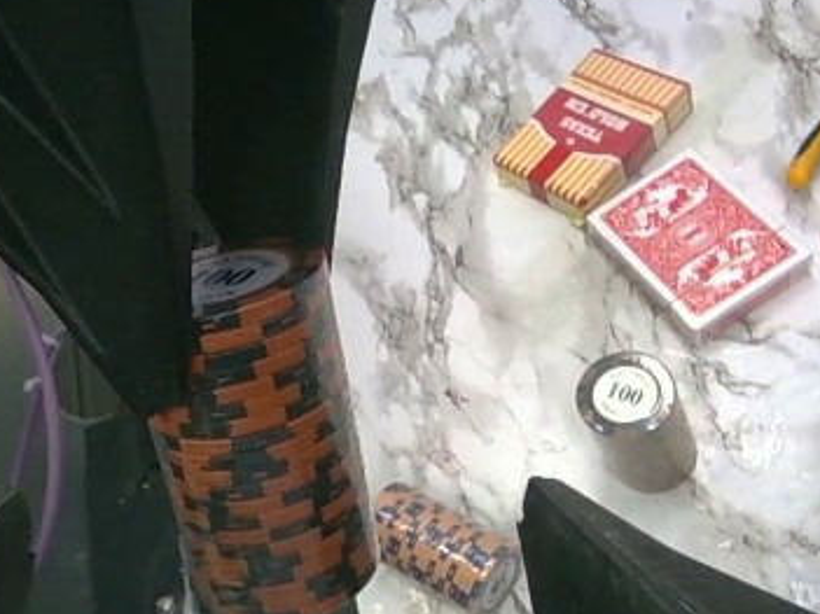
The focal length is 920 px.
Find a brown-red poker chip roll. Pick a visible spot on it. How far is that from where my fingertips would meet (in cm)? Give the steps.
Where the fingertips would meet: at (274, 502), depth ≈ 14.9 cm
Brown-red poker chip roll: at (260, 458), depth ≈ 16.2 cm
Forward = object depth − fingertip depth = 16.2 − 14.9 = 1.3 cm
Right of the fingertips ≈ -0.3 cm
Down from the fingertips ≈ -0.6 cm
Distance = √(forward² + right² + down²) = √(1.3² + (-0.3)² + (-0.6)²) = 1.5 cm
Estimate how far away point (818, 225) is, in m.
0.448
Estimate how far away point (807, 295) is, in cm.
43.4
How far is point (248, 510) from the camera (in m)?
0.166
